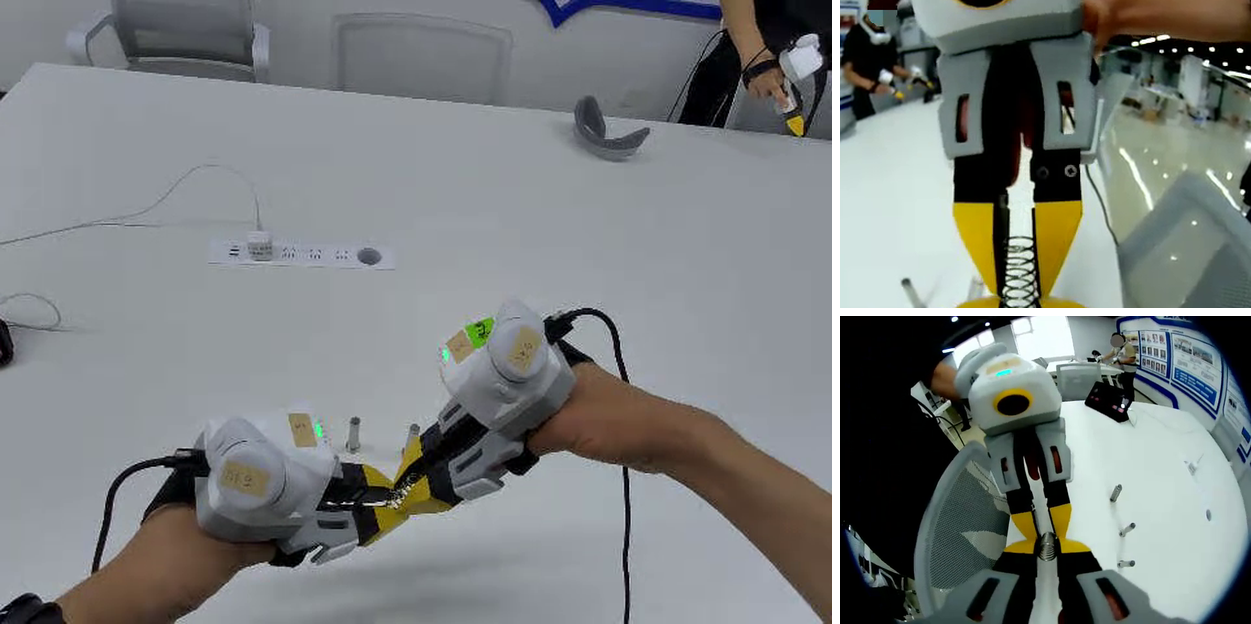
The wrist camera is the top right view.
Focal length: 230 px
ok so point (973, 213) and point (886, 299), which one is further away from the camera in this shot point (886, 299)
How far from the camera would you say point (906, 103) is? 137.3 centimeters
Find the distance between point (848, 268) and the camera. 21.5 centimeters
